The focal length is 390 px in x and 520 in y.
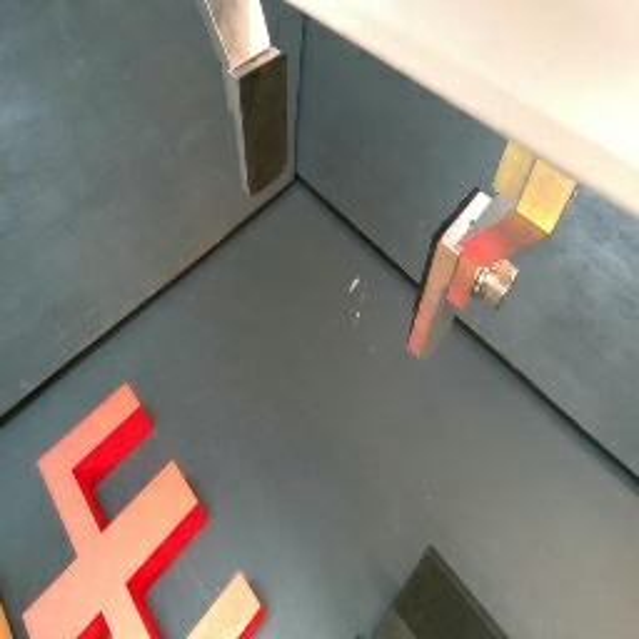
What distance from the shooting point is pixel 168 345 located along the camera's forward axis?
1.112 ft

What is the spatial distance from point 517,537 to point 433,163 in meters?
0.240

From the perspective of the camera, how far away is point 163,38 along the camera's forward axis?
34.3 centimetres

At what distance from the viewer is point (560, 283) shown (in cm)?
30.4

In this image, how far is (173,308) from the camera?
1.173ft

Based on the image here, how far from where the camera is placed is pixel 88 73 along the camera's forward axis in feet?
1.034

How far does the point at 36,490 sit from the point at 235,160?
269 millimetres

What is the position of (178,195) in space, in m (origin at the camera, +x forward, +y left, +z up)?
(0.361, 0.124, 0.088)

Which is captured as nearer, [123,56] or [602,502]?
[602,502]

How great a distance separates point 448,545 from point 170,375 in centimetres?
23.3

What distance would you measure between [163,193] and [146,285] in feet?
0.213

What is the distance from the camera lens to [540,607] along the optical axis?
0.813 feet

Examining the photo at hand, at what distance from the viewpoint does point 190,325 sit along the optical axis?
1.141ft

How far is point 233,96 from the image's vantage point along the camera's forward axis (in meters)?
0.155

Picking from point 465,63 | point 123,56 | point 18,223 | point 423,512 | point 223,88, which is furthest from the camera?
point 223,88

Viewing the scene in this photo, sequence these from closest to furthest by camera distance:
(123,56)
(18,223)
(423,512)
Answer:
(423,512) < (18,223) < (123,56)

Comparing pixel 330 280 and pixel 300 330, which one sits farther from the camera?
pixel 330 280

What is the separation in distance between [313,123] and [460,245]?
0.339 m

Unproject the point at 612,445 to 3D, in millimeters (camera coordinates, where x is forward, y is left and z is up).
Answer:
(288, -224, -69)

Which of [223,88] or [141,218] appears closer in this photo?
[141,218]

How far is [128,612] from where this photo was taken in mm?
220

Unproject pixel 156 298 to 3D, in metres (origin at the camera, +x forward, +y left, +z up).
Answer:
(0.362, 0.145, 0.017)

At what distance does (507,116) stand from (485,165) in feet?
0.992
